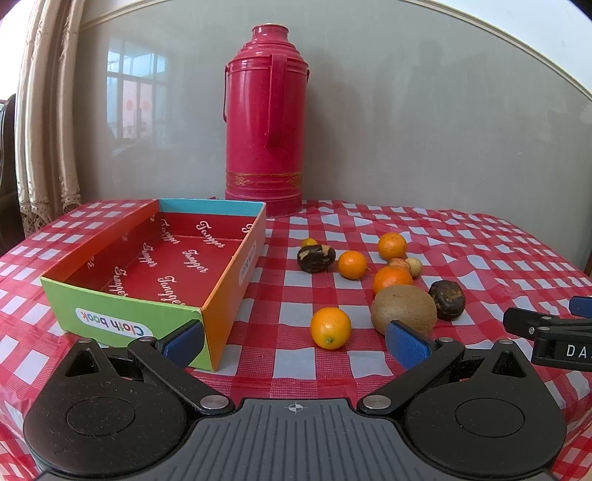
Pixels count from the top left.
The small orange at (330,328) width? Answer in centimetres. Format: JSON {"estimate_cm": 3.1}
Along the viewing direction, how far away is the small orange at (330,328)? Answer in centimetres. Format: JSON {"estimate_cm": 19.6}
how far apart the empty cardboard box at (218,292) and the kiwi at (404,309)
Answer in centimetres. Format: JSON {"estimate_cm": 13.9}
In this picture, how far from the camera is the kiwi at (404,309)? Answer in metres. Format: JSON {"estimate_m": 0.202}
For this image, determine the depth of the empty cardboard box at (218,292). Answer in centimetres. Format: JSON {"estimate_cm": 17.8}
